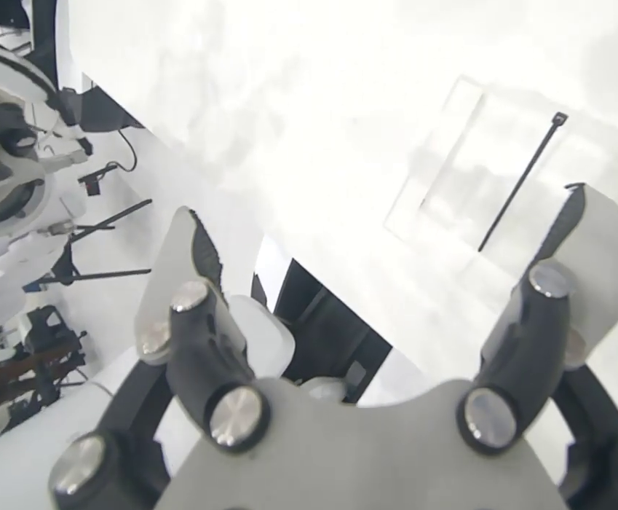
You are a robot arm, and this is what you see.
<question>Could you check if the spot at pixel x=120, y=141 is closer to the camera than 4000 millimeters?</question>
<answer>Yes</answer>
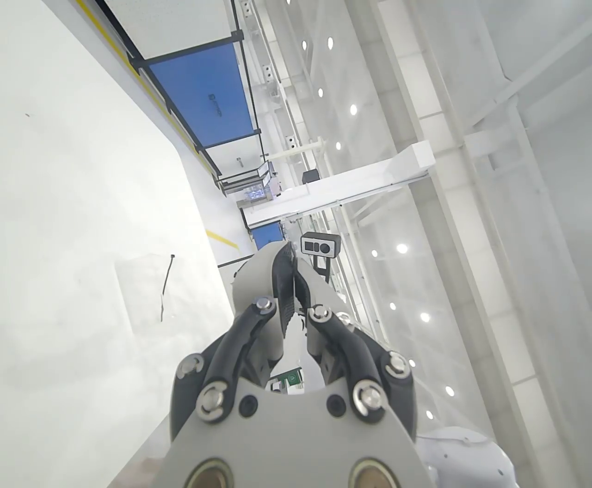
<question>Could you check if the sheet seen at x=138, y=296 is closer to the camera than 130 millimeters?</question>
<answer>No</answer>
